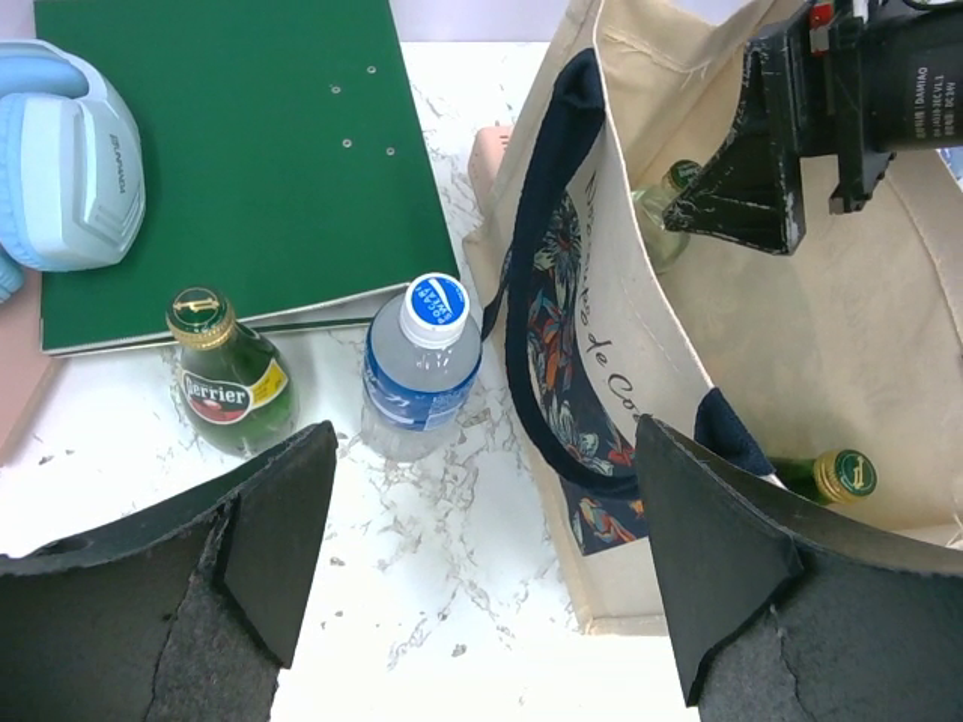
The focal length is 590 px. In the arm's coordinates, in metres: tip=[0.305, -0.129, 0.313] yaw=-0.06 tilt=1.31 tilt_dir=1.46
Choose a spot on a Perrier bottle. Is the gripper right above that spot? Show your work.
Perrier bottle: pixel (837, 477)
Going straight down, the gripper lands at: (398, 562)
Offset right in the picture ≈ 0.210 m
Offset up in the picture ≈ 0.027 m
Picture right, in the arm's axes = (cos(yaw), sin(yaw)) = (cos(-0.06), sin(-0.06)) = (0.998, -0.060)
Picture up, in the arm's axes = (-sin(yaw), cos(yaw)) = (0.060, 0.998)
Move = offset right × picture right + offset up × picture up = 0.210 × (0.998, -0.060) + 0.027 × (0.060, 0.998) = (0.211, 0.014) m
Target = tip + move = (0.305, -0.129) + (0.211, 0.014) = (0.516, -0.115) m
Distance to move = √(0.211² + 0.014²) = 0.211 m
Lined up (within 0.02 m)? 0.211 ≥ 0.02, so no
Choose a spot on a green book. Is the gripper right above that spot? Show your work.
Green book: pixel (292, 194)
Going straight down, the gripper lands at: (398, 562)
Offset right in the picture ≈ -0.100 m
Offset up in the picture ≈ 0.253 m
Picture right, in the arm's axes = (cos(yaw), sin(yaw)) = (cos(-0.06), sin(-0.06)) = (0.998, -0.060)
Picture up, in the arm's axes = (-sin(yaw), cos(yaw)) = (0.060, 0.998)
Move = offset right × picture right + offset up × picture up = -0.100 × (0.998, -0.060) + 0.253 × (0.060, 0.998) = (-0.085, 0.258) m
Target = tip + move = (0.305, -0.129) + (-0.085, 0.258) = (0.220, 0.129) m
Distance to move = √((-0.085)² + 0.258²) = 0.272 m
Lined up (within 0.02 m)? 0.272 ≥ 0.02, so no
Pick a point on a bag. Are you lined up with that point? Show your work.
Bag: pixel (810, 339)
Going straight down, the gripper lands at: (398, 562)
Offset right in the picture ≈ 0.241 m
Offset up in the picture ≈ 0.124 m
Picture right, in the arm's axes = (cos(yaw), sin(yaw)) = (cos(-0.06), sin(-0.06)) = (0.998, -0.060)
Picture up, in the arm's axes = (-sin(yaw), cos(yaw)) = (0.060, 0.998)
Move = offset right × picture right + offset up × picture up = 0.241 × (0.998, -0.060) + 0.124 × (0.060, 0.998) = (0.248, 0.109) m
Target = tip + move = (0.305, -0.129) + (0.248, 0.109) = (0.553, -0.020) m
Distance to move = √(0.248² + 0.109²) = 0.271 m
Lined up (within 0.02 m)? 0.271 ≥ 0.02, so no
